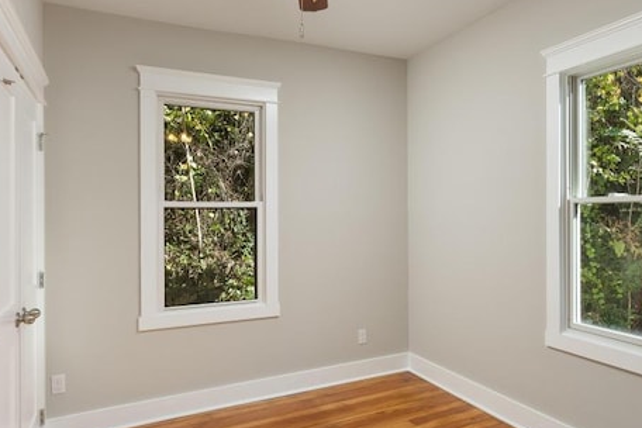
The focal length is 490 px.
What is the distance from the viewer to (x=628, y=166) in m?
2.48

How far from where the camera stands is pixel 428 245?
4.03m

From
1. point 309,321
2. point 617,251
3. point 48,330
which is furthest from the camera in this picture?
point 309,321

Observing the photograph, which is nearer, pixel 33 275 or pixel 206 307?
pixel 33 275

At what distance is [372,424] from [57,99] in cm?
292

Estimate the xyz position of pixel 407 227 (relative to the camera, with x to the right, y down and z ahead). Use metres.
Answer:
(0.78, 0.12, 4.30)

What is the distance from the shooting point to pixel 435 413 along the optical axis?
10.9 feet

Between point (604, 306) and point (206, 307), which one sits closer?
point (604, 306)

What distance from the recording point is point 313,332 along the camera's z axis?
12.9ft

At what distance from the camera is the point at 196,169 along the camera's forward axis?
145 inches

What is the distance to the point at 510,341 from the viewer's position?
10.3 feet

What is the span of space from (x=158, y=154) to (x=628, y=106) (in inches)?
117

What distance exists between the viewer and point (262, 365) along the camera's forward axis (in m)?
3.76

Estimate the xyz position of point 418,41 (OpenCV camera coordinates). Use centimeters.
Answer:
(78, -137, 383)

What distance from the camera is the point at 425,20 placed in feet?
11.2

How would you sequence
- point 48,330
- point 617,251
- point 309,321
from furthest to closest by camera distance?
1. point 309,321
2. point 48,330
3. point 617,251

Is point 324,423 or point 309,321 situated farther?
point 309,321

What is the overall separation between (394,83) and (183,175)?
1.96 meters

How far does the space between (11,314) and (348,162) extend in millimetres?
2597

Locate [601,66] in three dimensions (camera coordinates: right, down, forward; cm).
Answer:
(156, -82, 259)

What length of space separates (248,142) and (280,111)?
13.7 inches

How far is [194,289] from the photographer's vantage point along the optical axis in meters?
3.66

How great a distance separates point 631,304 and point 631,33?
55.2 inches
